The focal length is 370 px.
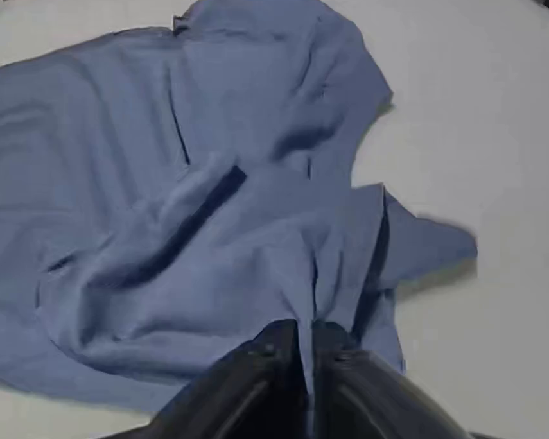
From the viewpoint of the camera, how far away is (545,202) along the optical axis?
0.621 feet

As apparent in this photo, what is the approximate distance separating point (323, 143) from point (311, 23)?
0.20m

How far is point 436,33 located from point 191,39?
0.28m

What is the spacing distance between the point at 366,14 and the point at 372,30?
0.182ft

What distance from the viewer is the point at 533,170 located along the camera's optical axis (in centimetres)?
20.6

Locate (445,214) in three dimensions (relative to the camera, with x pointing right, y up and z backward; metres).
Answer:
(0.099, 0.001, -0.197)

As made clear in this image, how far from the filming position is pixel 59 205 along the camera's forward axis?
23.0 cm

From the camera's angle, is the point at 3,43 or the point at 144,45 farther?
the point at 3,43

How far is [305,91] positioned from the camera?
0.28m

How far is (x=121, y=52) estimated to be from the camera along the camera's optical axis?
1.242 feet

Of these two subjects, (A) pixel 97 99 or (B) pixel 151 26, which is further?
(B) pixel 151 26

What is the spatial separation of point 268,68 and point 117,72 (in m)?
0.17

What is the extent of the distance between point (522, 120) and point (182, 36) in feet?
1.21

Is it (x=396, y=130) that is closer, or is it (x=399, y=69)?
(x=396, y=130)

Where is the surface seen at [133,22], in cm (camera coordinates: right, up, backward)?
(-22.5, 29.2, -47.9)

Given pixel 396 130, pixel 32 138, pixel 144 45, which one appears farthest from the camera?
pixel 144 45

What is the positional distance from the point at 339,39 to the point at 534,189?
0.797 ft

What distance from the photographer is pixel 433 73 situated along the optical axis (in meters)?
0.29

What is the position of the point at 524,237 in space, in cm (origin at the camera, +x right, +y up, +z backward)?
(14.3, -1.5, -17.8)

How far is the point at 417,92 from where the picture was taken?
0.27m

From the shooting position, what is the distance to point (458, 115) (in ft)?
0.82

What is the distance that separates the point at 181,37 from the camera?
381 mm

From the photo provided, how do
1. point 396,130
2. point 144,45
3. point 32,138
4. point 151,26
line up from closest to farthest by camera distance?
point 396,130, point 32,138, point 144,45, point 151,26
